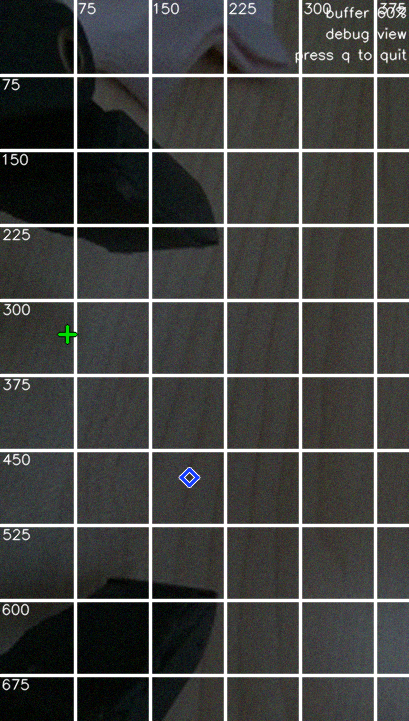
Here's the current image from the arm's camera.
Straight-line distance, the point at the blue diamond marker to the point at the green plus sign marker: 0.044 metres.
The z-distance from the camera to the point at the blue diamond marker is 0.124 metres.
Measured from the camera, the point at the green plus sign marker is 0.115 metres away.
